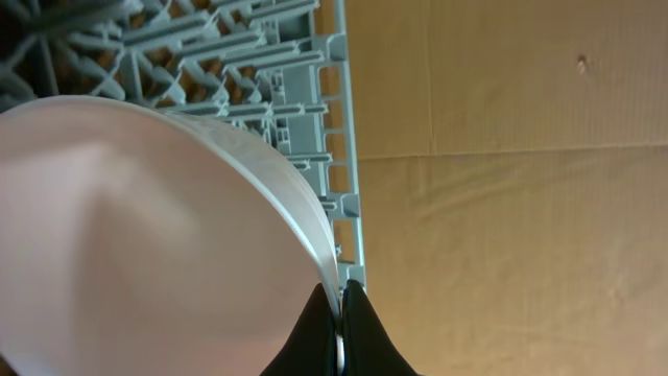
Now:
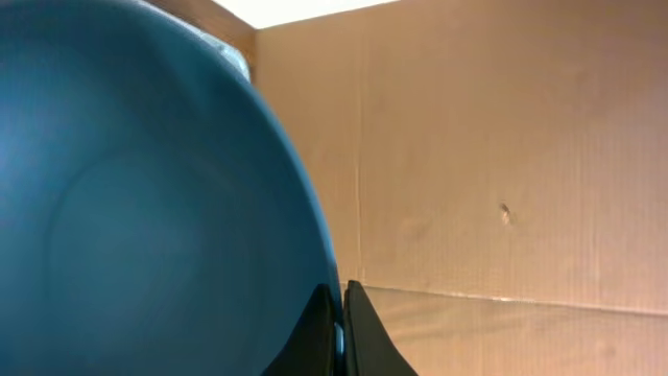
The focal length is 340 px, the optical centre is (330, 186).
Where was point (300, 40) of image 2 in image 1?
out of view
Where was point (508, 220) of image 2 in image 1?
[585, 69]
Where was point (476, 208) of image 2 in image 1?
[551, 62]
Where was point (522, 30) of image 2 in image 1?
out of view
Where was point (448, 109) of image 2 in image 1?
out of view
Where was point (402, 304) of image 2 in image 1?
[474, 166]
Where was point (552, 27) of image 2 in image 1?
out of view
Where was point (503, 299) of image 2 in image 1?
[578, 147]
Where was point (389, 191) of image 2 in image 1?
[461, 58]
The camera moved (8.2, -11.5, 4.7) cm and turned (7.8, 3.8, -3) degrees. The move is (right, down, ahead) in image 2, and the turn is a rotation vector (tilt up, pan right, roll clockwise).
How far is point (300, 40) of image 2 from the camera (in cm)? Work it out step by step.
Match in image 1: out of view, so can't triangulate
Estimated depth ≈ 51.8 cm
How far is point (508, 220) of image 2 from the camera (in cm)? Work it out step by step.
Match in image 1: (585, 69)
Lens distortion: small
Corrected for the turn = (585, 69) rotated by (-7.8, -3.8, 3) degrees = (548, 134)
Disparity in y = 134 - 220 = -86 px
Pixels from centre = 134 - 186 = -52 px
Depth = (focal length × move down - pixels from centre × move ahead) / disparity = (340 × (-11.5) - (-52) × 4.7) / (-86) = (-3910 - (-244.4)) / (-86) = -3665.6 / (-86) = 42.6 cm
